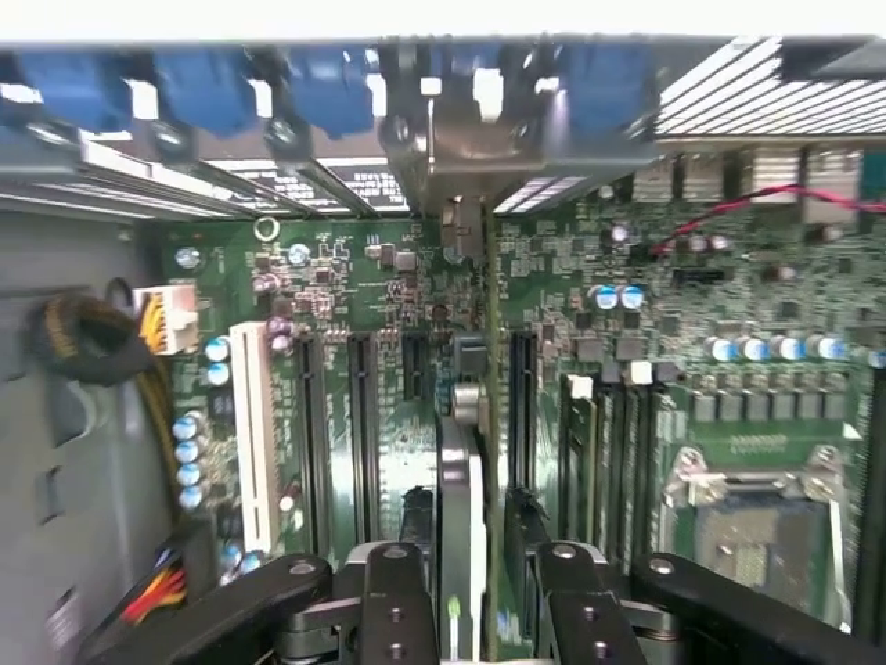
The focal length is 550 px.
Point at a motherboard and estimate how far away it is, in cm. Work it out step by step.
Location: (672, 394)
Endpoints: (179, 443), (873, 383)
Apparent size = √((873 − 179)² + (443 − 383)²) = 697 px
Physical size ≈ 27.0 cm
Distance from the camera = focal length × physical size ÷ apparent size = 550 × 27.0 ÷ 697 = 21.3 cm
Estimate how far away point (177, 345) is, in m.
0.190
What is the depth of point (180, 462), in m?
0.209
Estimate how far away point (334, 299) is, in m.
0.206
